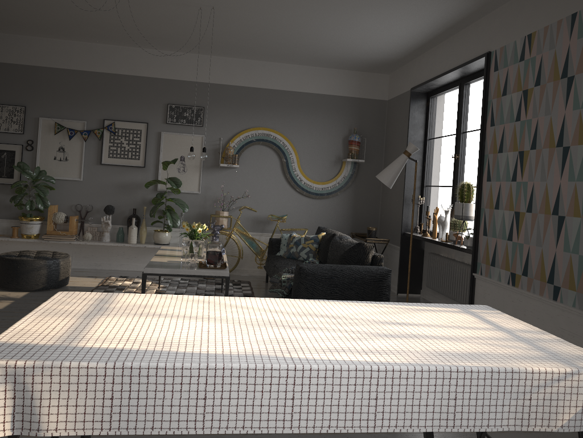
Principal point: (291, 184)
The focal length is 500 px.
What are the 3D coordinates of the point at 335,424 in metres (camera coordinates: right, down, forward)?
(0.12, 0.65, 1.38)

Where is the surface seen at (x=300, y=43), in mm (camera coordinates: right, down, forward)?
(106, -1699, 6059)

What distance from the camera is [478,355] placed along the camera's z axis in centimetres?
156

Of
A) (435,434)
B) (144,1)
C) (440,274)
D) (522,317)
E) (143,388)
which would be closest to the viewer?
(143,388)

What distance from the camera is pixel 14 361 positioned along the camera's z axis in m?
1.25

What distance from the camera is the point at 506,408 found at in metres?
1.46

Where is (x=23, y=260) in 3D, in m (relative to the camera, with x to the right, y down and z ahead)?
(-2.75, 0.78, 5.17)

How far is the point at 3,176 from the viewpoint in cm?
654

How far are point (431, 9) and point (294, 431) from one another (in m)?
4.24

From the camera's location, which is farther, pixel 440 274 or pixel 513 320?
pixel 440 274

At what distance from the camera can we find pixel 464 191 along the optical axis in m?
4.90

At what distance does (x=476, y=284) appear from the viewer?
4583 mm

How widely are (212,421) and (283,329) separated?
44 cm

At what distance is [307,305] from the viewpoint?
2.06m

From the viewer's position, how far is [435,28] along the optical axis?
5.19m

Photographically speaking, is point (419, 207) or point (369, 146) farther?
point (369, 146)

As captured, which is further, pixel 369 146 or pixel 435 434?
pixel 369 146

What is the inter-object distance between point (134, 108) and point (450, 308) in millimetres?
5621

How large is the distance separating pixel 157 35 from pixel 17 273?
10.2 feet

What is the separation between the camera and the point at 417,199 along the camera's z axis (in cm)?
639

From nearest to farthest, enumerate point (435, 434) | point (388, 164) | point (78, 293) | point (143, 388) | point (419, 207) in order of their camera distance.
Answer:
point (143, 388), point (78, 293), point (435, 434), point (419, 207), point (388, 164)

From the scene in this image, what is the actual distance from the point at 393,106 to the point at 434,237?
87.5 inches

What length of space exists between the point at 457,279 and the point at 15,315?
4.26 metres
